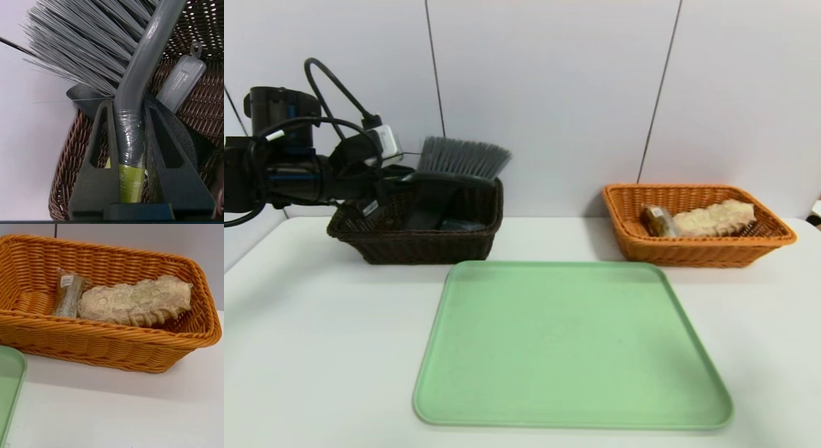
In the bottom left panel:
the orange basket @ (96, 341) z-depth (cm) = 37.7
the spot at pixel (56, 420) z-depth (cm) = 35.8
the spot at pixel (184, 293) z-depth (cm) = 43.0
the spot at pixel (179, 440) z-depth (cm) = 36.8
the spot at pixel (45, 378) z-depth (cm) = 40.1
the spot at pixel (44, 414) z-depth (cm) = 36.2
